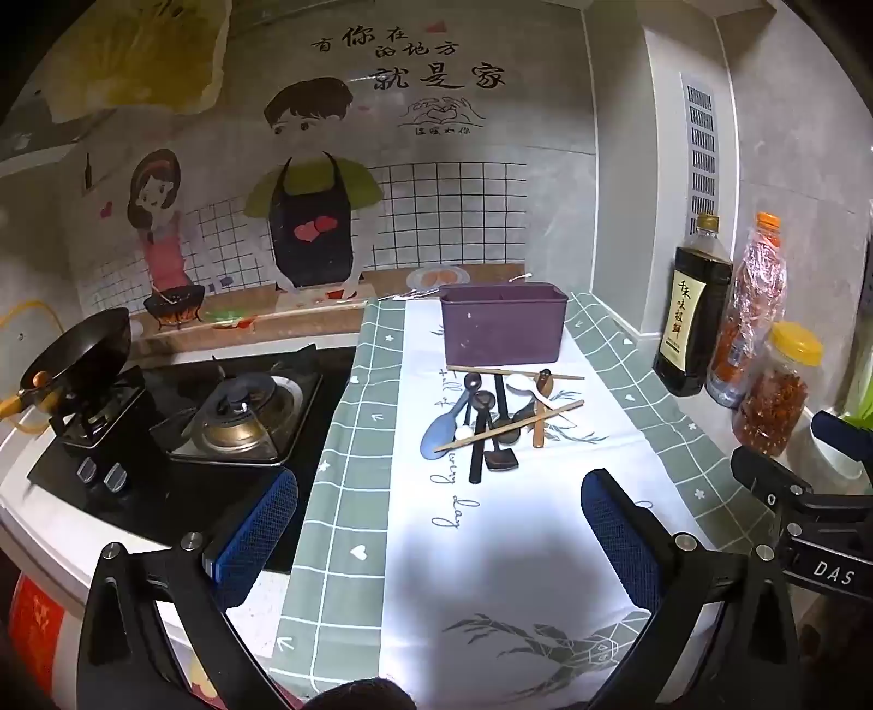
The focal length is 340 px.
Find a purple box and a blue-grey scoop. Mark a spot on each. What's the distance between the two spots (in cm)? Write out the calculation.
Purple box: pixel (503, 324), depth ≈ 46.8 cm
Blue-grey scoop: pixel (440, 432), depth ≈ 36.5 cm
Offset in the image plane ≈ 16.2 cm
Depth offset = 46.8 − 36.5 = 10.3 cm
Distance = √(offset in the image plane² + depth offset²) = √(16.2² + 10.3²) = 19.2 cm
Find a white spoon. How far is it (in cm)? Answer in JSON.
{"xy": [527, 385], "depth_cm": 45.7}
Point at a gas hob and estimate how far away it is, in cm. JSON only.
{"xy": [240, 415], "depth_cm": 36.5}
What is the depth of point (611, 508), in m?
0.081
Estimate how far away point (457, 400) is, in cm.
44.2
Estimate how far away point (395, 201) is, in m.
0.533
